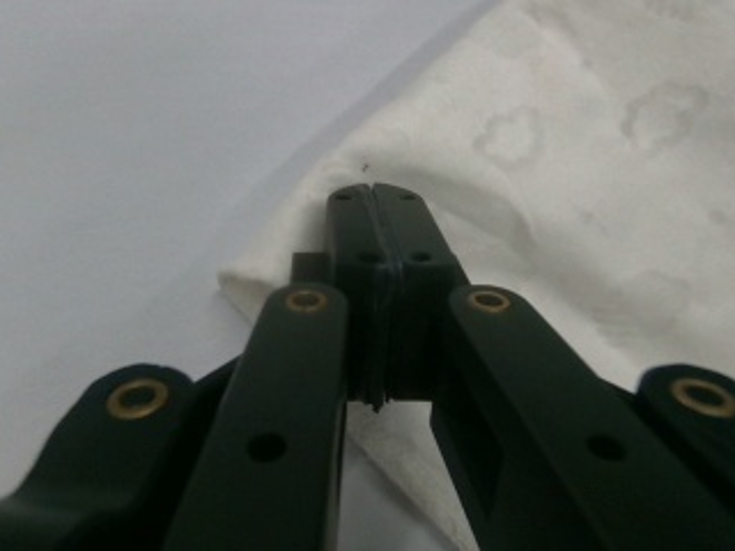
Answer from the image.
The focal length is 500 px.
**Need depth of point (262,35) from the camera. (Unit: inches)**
5.0 in.

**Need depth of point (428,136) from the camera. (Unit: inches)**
4.4 in.

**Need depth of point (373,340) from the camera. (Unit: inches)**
3.2 in.

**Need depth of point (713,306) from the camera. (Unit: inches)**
4.7 in.

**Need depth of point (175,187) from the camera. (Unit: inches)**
4.3 in.

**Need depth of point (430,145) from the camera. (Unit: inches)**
4.4 in.

